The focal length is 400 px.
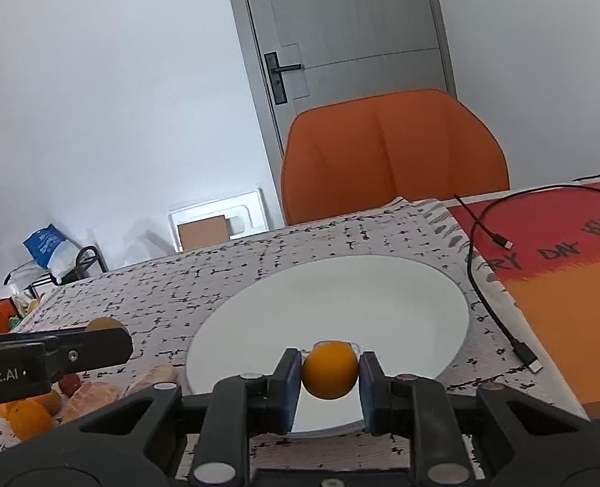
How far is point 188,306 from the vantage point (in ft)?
1.430

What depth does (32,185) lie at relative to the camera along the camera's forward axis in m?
1.826

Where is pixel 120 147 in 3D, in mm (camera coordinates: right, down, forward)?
(-879, -471, 1767)

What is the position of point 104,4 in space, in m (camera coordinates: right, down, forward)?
(-0.964, -1.155, 1.491)

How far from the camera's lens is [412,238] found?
1.495 ft

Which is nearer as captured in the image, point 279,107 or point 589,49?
point 589,49

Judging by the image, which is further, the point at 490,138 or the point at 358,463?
the point at 490,138

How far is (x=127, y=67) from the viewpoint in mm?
1622

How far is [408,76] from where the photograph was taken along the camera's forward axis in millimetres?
1625

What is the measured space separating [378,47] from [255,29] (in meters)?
0.548

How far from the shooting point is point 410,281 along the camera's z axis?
31.9 cm

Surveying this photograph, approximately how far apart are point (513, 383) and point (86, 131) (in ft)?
6.722

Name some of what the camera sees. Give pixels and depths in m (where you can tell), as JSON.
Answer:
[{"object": "black cable", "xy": [525, 353]}, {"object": "small bright orange fruit", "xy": [330, 378], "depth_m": 0.117}]

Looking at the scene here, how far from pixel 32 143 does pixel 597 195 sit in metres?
2.321

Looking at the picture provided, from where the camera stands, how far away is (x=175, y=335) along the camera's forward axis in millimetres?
378

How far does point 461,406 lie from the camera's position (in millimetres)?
82

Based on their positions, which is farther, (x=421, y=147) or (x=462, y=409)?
(x=421, y=147)

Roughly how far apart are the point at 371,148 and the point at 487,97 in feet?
2.689
